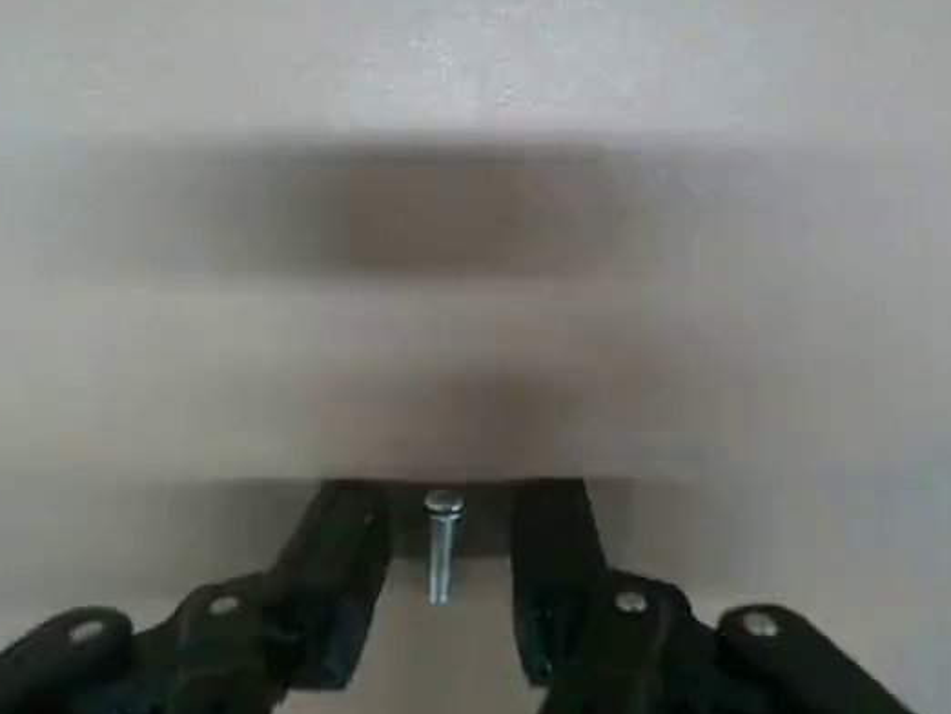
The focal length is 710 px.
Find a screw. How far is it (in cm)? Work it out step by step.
Location: (445, 503)
Edge pixels: (444, 490), (444, 601)
Size in pixels = 601 − 490 = 111 px
Actual size ≈ 2.6 cm
Distance = focal length × actual size ÷ size in pixels = 710 × 2.6 ÷ 111 = 16.6 cm
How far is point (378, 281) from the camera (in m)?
0.152
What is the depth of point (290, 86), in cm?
14.2
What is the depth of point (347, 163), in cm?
14.6
